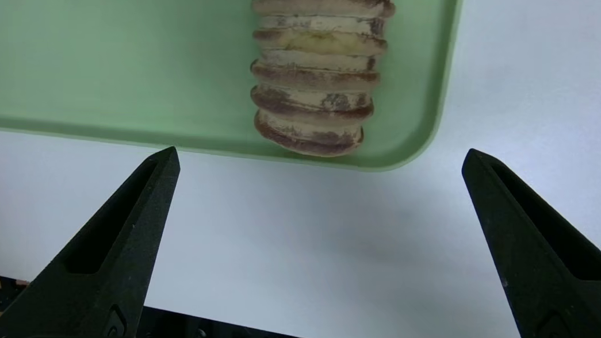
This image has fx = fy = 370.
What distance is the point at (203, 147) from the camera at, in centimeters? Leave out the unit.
24.1
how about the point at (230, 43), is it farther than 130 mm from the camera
Yes
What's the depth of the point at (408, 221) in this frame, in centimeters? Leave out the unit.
23.3
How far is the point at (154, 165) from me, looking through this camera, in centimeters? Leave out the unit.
10.8
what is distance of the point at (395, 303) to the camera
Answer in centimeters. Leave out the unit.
25.3
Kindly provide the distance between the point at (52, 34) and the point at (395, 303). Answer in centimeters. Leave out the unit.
28.8
